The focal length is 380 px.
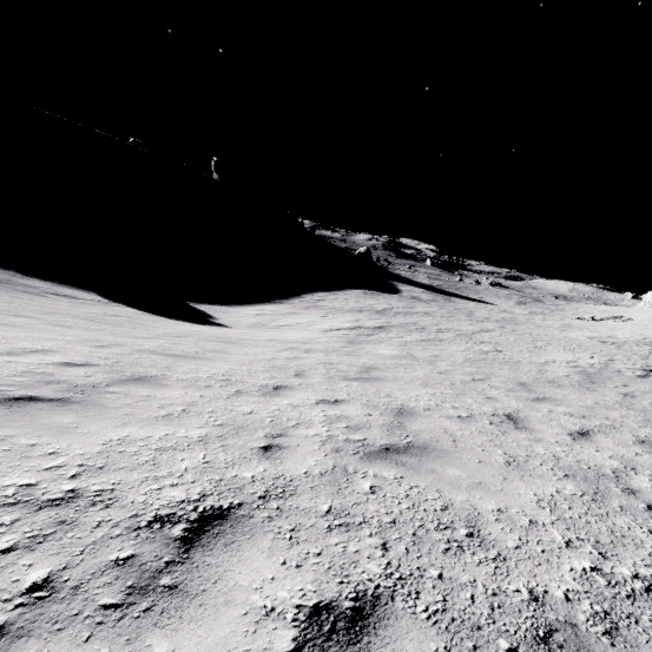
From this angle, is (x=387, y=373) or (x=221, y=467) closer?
(x=221, y=467)

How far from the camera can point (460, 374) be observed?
10.9 m

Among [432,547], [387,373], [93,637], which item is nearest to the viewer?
[93,637]

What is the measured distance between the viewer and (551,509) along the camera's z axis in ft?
11.4

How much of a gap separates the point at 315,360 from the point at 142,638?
8966mm

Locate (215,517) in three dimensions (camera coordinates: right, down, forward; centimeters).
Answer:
(-76, 132, 257)

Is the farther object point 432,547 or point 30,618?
point 432,547

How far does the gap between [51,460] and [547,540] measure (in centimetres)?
405

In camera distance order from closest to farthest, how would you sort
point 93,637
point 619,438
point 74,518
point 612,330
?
1. point 93,637
2. point 74,518
3. point 619,438
4. point 612,330

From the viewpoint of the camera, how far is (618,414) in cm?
787

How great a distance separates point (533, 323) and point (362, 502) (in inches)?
1490

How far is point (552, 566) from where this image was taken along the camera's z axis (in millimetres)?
2632

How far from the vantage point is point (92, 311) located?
14.9 metres

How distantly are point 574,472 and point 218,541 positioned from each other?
4.35 m

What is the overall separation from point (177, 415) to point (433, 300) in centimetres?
5170

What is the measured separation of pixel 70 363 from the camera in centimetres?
607

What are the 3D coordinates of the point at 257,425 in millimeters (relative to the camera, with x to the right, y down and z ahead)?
(-814, 1195, 4500)

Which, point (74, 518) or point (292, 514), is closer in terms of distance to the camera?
point (74, 518)

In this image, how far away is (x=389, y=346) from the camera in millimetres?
16293

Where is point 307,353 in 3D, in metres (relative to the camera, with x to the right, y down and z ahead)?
(-0.59, 0.89, 11.97)

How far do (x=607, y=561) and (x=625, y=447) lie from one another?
154 inches

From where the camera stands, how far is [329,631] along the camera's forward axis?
1840mm

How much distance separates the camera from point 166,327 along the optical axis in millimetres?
14965
